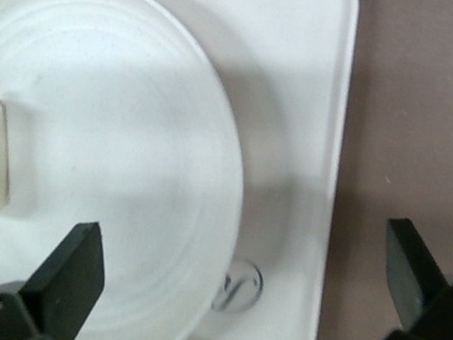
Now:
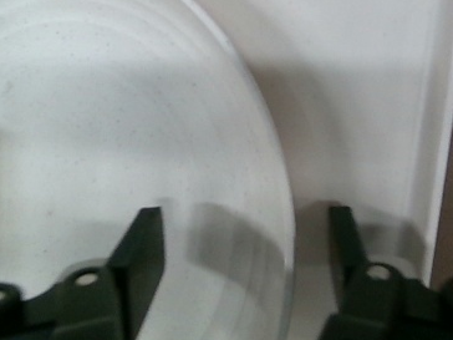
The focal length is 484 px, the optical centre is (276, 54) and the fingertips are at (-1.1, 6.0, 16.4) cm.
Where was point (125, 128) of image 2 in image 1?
[127, 105]
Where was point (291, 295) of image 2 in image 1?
[239, 237]
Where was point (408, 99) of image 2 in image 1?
[322, 81]
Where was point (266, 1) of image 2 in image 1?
[226, 13]
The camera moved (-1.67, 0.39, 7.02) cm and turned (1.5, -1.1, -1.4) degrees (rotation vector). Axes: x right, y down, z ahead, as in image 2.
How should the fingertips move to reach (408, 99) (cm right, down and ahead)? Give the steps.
In image 1: (322, 81)
Lens distortion: small
Without the rotation = (322, 81) rotated by (-1.5, 1.1, 1.4) degrees = (331, 95)
Disparity in x = 331 - 408 = -77 px
Pixels from centre = 331 - 276 = 55 px
Depth = (focal length * move right - pixels from centre * move ahead) / disparity = (484 * (-1.67) - 55 * 7.02) / (-77) = (-808.28 - 386.1) / (-77) = -1194.38 / (-77) = 15.5 cm
Right of the camera = (x - centre x) * depth / focal length = (408 - 276) * 15.5 / 484 = 4.2 cm
Down from the camera = (y - centre y) * depth / focal length = (99 - 54) * 15.5 / 484 = 1.4 cm
From the fingertips = (right, down, depth) - fingertips = (4.2, 1.4, 15.5) - (-1.1, 6.0, 16.4) = (5.3, -4.6, -0.9) cm
Would closing now pinch that exact spot? no
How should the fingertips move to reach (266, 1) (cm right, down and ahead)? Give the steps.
In image 1: (226, 13)
Lens distortion: small
Without the rotation = (226, 13) rotated by (-1.5, 1.1, 1.4) degrees = (236, 25)
Disparity in x = 236 - 266 = -30 px
Pixels from centre = 236 - 276 = -40 px
Depth = (focal length * move right - pixels from centre * move ahead) / disparity = (484 * (-1.67) - (-40) * 7.02) / (-30) = (-808.28 - (-280.8)) / (-30) = -527.48 / (-30) = 17.6 cm
Right of the camera = (x - centre x) * depth / focal length = (266 - 276) * 17.6 / 484 = -0.4 cm
Down from the camera = (y - centre y) * depth / focal length = (1 - 54) * 17.6 / 484 = -1.9 cm
From the fingertips = (right, down, depth) - fingertips = (-0.4, -1.9, 17.6) - (-1.1, 6.0, 16.4) = (0.7, -7.9, 1.2) cm
Would closing now pinch that exact spot? no
